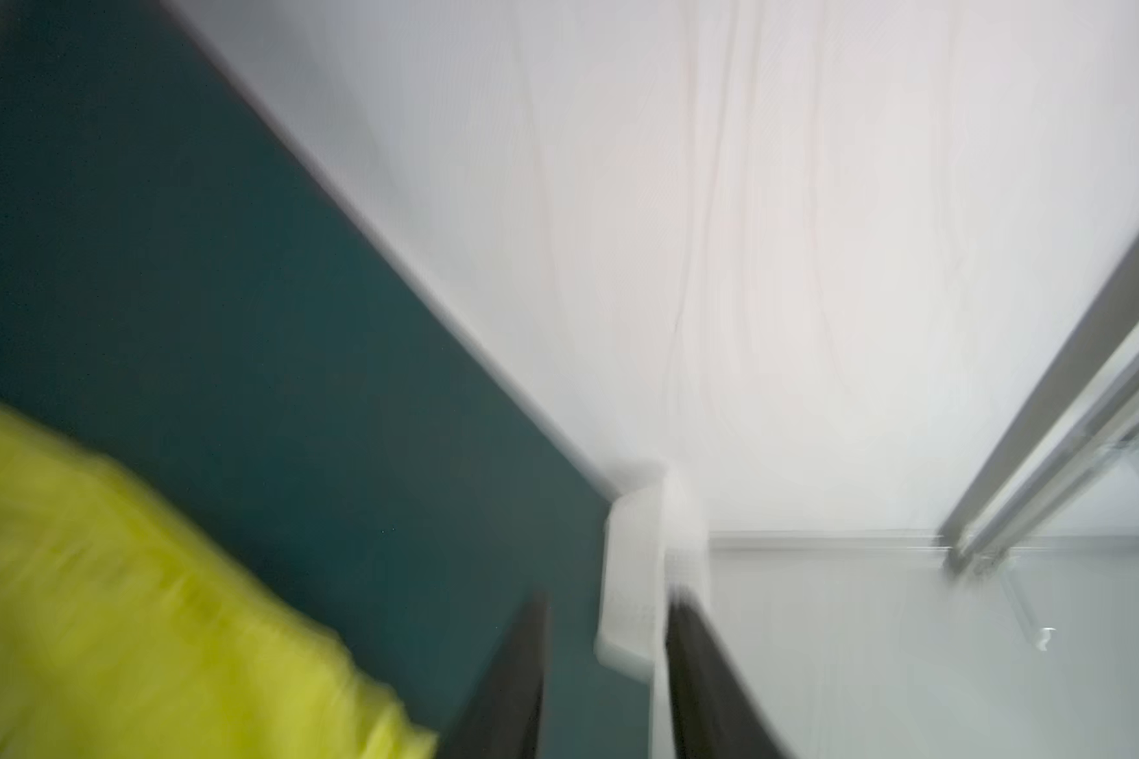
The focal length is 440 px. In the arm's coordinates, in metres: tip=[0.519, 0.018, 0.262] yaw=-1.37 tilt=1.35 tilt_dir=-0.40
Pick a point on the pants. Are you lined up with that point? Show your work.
Pants: at (163, 608)
Going straight down, the gripper lands at: (79, 622)
Offset right in the image ~ 0.024 m
Offset up in the image ~ 0.005 m
Image right, in the arm's axes = (cos(yaw), sin(yaw)) = (cos(-1.37), sin(-1.37)) = (0.199, -0.980)
Image up, in the arm's axes = (-sin(yaw), cos(yaw)) = (0.980, 0.199)
Move = offset right * image right + offset up * image up = 0.024 * (0.199, -0.980) + 0.005 * (0.980, 0.199) = (0.010, -0.023) m
New position = tip + move = (0.519, 0.018) + (0.010, -0.023) = (0.529, -0.005) m
Distance to move = sqrt(0.010**2 + (-0.023)**2) = 0.025 m
Lined up (within 0.02 m)? 0.025 >= 0.02, so no
